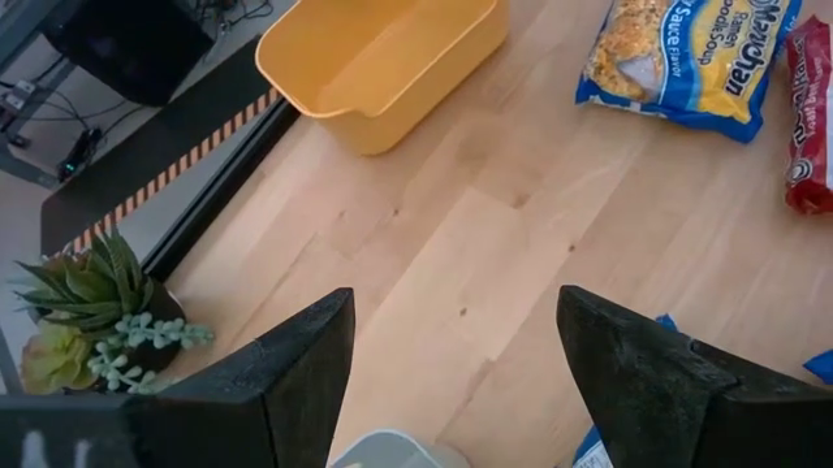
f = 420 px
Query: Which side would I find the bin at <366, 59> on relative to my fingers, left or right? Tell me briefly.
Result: Left for the bin at <366, 59>.
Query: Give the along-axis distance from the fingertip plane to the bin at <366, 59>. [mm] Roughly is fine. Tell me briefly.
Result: About 354 mm, forward only.
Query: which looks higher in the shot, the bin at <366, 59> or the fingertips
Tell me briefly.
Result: The bin at <366, 59> is higher in the shot.
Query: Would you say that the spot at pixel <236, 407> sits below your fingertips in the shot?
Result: Yes.
